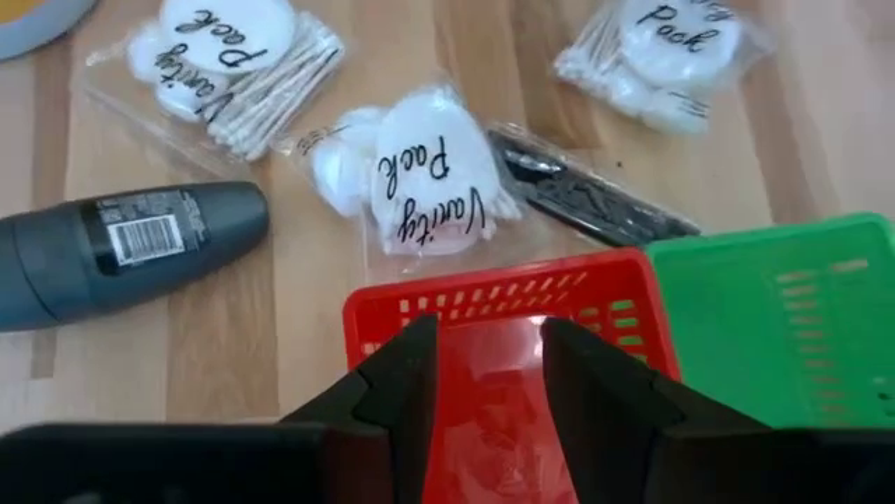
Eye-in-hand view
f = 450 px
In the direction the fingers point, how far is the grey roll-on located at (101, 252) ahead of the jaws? approx. 6.1 centimeters
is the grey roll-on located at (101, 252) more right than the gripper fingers nope
